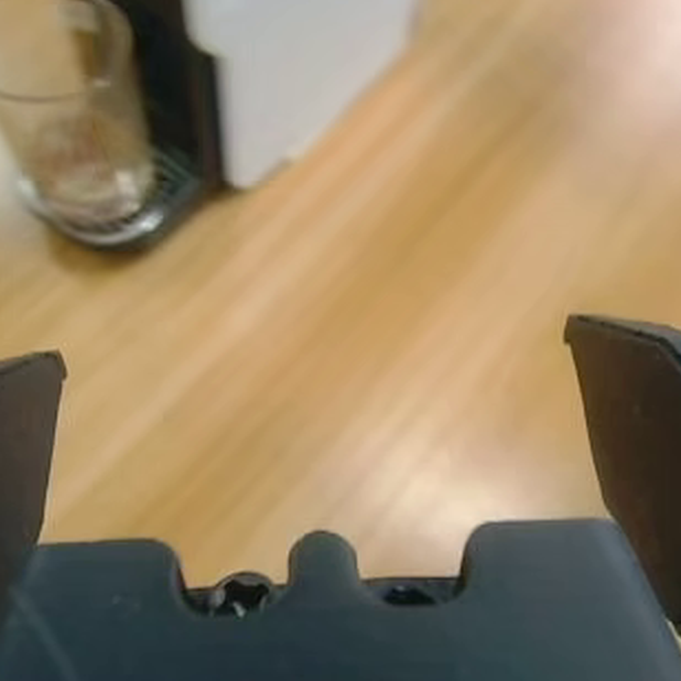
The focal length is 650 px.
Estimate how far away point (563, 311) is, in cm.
37.6
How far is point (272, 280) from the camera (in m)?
0.366
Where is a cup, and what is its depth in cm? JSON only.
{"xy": [47, 49], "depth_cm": 31.8}
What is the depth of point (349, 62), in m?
0.386
